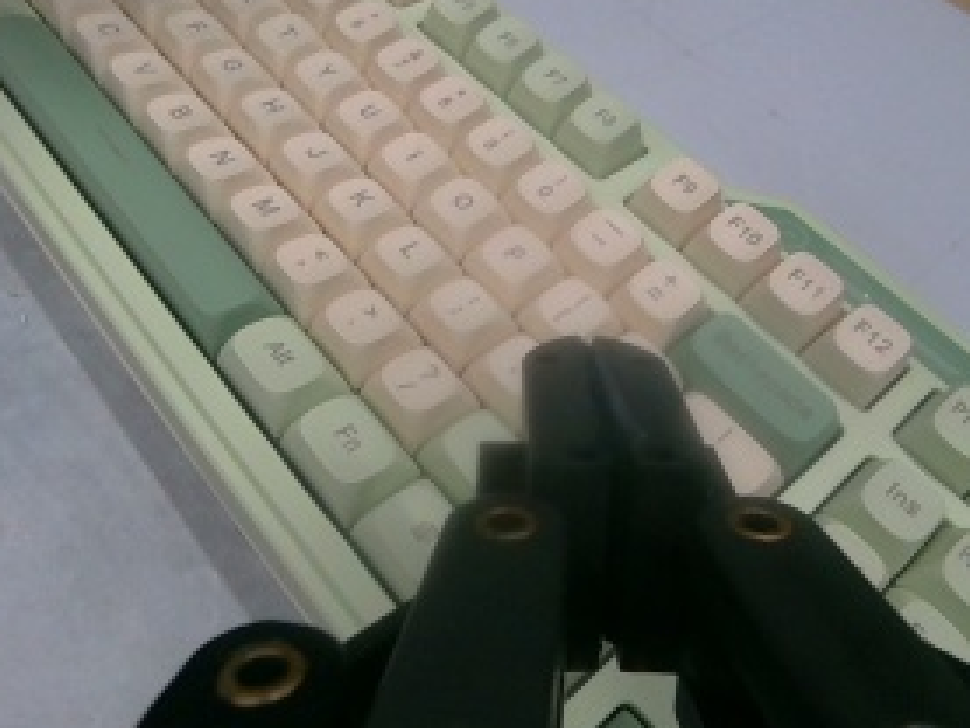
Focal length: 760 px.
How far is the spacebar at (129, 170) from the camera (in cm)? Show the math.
True size ≈ 1.8 cm
Edge pixels: (88, 202), (152, 153)
Apparent size = √((152 - 88)² + (202 - 153)²) = 81 px
Distance from the camera = focal length × true size / apparent size = 760 × 1.8 / 81 = 16.9 cm
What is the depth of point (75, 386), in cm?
16.9
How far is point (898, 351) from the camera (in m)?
0.164
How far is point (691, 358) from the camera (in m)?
0.162
